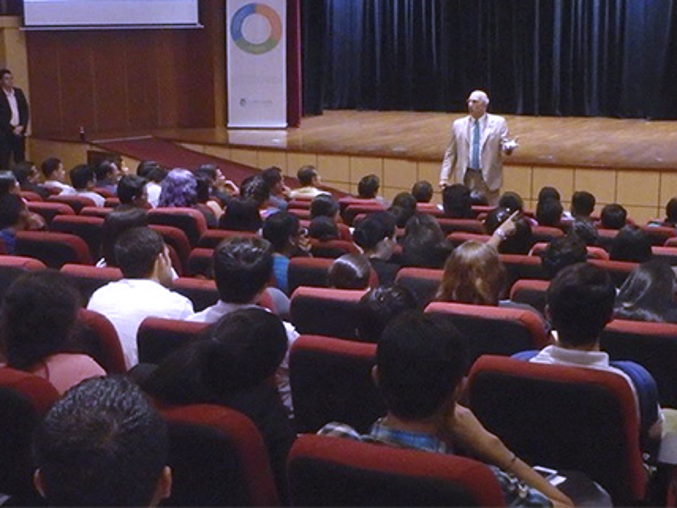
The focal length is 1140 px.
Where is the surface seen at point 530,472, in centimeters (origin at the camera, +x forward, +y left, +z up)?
(210, -35, -40)

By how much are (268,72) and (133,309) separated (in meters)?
8.98

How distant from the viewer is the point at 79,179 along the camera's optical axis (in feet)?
22.2

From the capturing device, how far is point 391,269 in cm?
423

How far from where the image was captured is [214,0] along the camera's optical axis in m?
12.1

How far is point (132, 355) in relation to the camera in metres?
3.27

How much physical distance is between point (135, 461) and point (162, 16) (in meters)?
10.5

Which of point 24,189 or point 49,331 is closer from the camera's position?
point 49,331

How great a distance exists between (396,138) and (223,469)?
9.70 m

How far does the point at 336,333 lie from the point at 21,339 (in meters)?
1.10

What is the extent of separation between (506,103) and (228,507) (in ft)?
43.6

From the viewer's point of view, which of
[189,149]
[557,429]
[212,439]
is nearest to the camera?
[212,439]

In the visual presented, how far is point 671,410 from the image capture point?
2927mm

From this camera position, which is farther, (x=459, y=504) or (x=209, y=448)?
(x=209, y=448)

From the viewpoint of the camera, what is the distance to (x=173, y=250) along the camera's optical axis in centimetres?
473

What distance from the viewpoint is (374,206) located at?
656cm

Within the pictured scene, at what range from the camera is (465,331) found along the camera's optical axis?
9.79 ft

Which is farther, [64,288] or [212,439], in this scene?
[64,288]

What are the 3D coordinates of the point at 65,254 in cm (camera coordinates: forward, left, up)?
(451, 108, 0)

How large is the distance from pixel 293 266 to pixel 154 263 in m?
0.74

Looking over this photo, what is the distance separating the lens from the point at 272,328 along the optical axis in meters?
2.32

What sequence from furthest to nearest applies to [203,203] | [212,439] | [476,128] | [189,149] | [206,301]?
1. [189,149]
2. [476,128]
3. [203,203]
4. [206,301]
5. [212,439]

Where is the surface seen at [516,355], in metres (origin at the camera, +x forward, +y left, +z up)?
(2.81, -0.44, -0.25)
